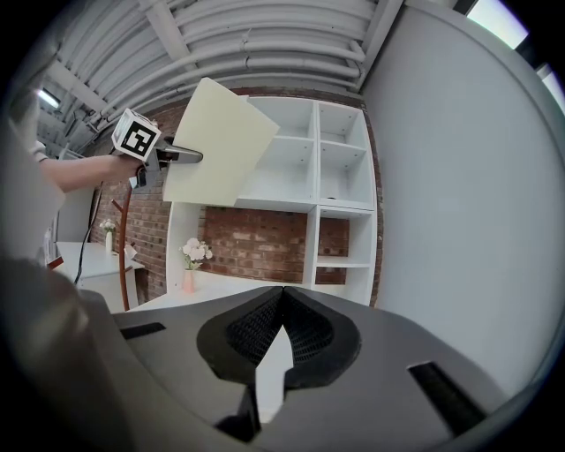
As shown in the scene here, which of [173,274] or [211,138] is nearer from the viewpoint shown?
[211,138]

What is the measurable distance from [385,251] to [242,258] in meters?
1.017

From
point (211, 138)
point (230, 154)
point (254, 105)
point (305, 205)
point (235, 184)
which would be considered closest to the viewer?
point (211, 138)

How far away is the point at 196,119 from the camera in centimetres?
21.2

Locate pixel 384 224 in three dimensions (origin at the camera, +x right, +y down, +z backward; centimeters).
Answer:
(76.1, 1.9, -85.9)

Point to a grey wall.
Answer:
[459,220]

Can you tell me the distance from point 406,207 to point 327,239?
21.97 inches

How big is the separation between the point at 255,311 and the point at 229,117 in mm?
361

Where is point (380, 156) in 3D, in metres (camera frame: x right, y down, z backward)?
(0.798, -0.533, -0.878)

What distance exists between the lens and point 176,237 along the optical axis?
58.8 cm

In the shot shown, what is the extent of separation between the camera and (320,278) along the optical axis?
808 millimetres

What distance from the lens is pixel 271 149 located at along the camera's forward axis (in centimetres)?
68.4

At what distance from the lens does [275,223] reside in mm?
859

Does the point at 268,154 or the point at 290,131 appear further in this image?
the point at 290,131

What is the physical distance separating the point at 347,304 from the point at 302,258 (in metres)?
0.802

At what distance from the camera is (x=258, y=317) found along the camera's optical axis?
6.5 centimetres

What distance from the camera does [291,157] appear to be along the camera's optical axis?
2.454ft

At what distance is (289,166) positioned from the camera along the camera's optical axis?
81.6 centimetres

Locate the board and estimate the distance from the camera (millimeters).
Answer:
(220, 140), 279 millimeters
